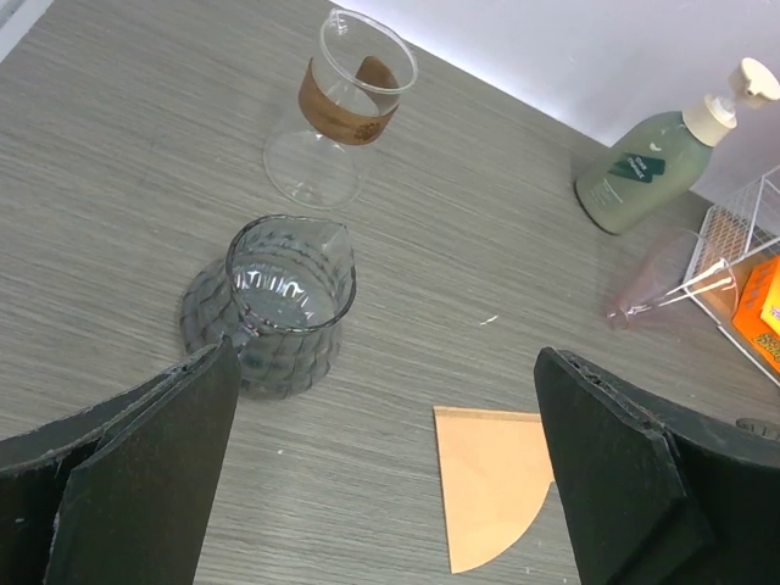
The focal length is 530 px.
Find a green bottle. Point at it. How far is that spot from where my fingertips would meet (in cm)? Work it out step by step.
Where the fingertips would meet: at (389, 359), depth: about 14.9 cm
Green bottle: at (653, 163), depth: about 53.4 cm
Ahead = object depth - fingertip depth = 53.4 - 14.9 = 38.5 cm
Right of the fingertips: about 26.1 cm
Down from the fingertips: about -15.1 cm
Distance = sqrt(ahead^2 + right^2 + down^2) = sqrt(38.5^2 + 26.1^2 + (-15.1)^2) = 48.9 cm
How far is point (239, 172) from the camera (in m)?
0.432
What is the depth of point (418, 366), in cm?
42.5
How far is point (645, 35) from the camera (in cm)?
59.5
